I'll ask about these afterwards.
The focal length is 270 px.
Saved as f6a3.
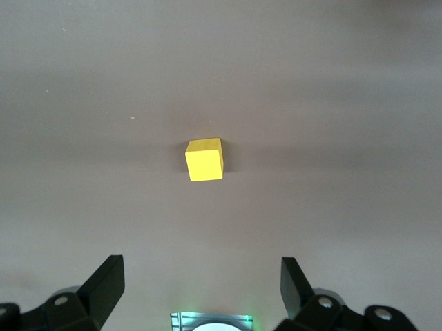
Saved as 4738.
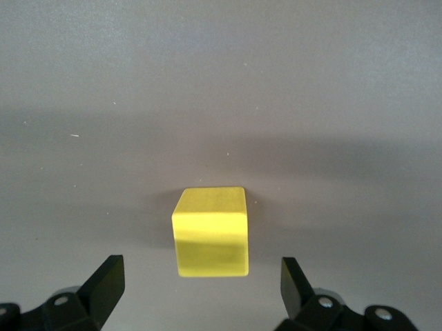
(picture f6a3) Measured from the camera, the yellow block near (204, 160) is 38.7cm away.
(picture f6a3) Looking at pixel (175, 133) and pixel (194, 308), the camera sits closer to pixel (175, 133).
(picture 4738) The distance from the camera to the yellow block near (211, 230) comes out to 17.3cm.
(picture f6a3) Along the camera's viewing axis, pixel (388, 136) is 41.1cm out.
